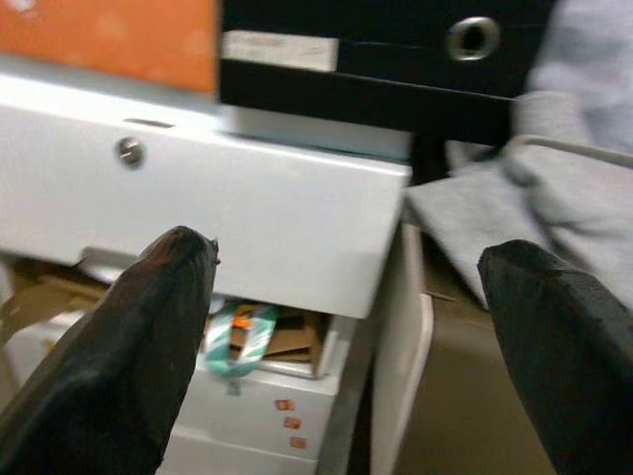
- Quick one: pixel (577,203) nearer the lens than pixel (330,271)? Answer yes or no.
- Yes
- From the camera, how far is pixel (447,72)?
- 24 cm
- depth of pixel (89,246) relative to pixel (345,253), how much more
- 5 cm
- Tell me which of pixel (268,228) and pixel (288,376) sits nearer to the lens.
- Pixel (268,228)
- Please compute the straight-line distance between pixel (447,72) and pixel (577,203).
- 10 cm
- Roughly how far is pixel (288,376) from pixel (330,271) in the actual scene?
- 17 cm
